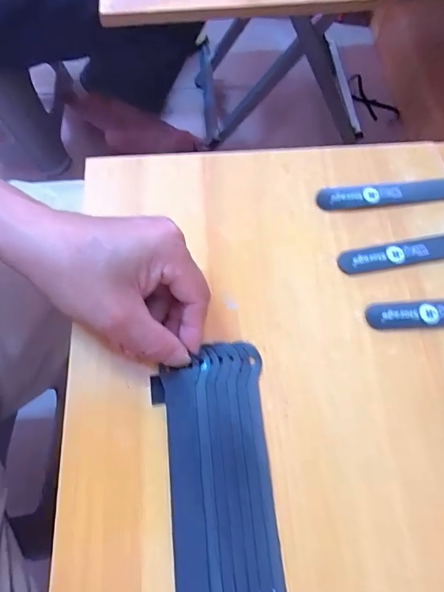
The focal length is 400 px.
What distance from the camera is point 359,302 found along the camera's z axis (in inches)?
11.70

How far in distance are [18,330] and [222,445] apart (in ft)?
0.724

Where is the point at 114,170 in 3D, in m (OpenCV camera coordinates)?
(-0.092, -0.107, 0.329)

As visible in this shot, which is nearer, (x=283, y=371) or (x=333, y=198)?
(x=283, y=371)

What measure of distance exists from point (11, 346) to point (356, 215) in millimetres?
325

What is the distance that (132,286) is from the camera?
0.758 ft

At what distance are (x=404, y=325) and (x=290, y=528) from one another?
0.484 ft

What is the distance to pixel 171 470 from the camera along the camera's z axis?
0.868ft

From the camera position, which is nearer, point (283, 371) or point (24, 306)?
point (283, 371)

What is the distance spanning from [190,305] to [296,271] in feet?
0.311

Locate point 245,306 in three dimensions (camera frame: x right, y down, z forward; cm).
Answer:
(1.6, 0.6, 29.2)

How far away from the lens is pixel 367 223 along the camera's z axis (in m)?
0.318

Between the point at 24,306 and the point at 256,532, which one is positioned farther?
the point at 24,306

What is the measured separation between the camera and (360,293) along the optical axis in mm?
299

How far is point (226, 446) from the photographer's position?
0.267m

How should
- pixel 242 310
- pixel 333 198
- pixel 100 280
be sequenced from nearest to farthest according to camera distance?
pixel 100 280 → pixel 242 310 → pixel 333 198

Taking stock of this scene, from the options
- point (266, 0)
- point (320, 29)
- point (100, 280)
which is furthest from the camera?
point (320, 29)

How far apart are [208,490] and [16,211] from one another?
0.204 m

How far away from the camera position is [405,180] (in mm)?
332

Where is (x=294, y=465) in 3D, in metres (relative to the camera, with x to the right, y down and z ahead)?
(0.044, 0.103, 0.267)

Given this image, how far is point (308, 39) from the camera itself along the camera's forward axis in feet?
2.182

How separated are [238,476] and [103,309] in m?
0.132

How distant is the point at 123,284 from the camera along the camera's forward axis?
0.744 feet
